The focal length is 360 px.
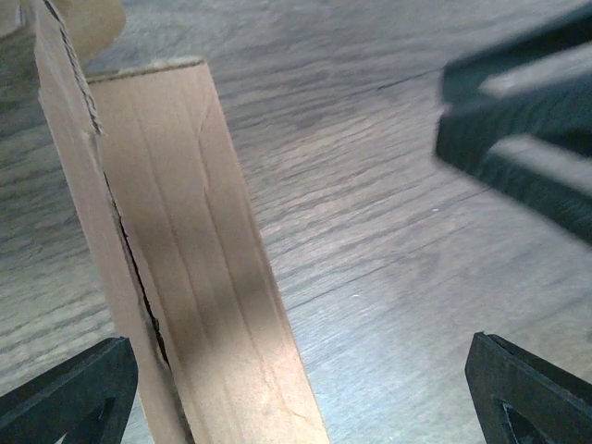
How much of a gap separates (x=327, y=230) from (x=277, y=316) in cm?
11.6

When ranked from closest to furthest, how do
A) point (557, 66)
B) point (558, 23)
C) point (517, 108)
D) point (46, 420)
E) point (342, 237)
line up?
point (46, 420)
point (517, 108)
point (558, 23)
point (342, 237)
point (557, 66)

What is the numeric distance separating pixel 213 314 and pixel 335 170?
152 millimetres

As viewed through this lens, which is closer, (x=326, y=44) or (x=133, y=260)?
(x=133, y=260)

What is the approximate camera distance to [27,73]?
8.33 inches

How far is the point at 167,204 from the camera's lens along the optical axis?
13.7 centimetres

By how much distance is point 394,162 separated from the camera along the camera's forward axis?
0.890 feet

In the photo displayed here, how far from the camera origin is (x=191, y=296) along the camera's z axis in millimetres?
137

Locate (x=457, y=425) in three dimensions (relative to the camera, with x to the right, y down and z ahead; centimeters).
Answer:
(11.7, 14.8, 26.6)

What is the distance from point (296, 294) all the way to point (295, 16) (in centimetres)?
19.8

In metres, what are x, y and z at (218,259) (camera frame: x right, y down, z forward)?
(-0.031, 0.013, 0.141)

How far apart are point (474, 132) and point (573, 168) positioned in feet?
0.961

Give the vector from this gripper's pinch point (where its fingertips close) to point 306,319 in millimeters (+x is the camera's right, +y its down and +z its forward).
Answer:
(4, 29, 148)

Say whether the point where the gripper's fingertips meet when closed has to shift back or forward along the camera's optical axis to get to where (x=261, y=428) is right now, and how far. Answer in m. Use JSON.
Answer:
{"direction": "forward", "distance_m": 0.044}

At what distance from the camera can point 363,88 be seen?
0.269m

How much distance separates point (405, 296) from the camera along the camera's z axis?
0.264 m

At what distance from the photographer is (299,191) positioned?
24.9 centimetres

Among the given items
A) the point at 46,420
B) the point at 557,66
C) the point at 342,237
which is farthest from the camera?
the point at 557,66

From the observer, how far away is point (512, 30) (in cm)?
31.4

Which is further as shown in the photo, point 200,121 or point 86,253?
point 86,253

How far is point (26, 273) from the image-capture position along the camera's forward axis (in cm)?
20.2

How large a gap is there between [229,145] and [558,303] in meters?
0.306

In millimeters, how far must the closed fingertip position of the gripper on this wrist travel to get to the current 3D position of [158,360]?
65

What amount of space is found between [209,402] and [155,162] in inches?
3.66

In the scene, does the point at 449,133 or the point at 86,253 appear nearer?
the point at 449,133

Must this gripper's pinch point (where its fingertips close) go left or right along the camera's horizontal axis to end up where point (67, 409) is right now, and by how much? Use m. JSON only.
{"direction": "left", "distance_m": 0.045}

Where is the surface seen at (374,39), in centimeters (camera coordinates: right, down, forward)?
(5.7, -14.2, 27.6)
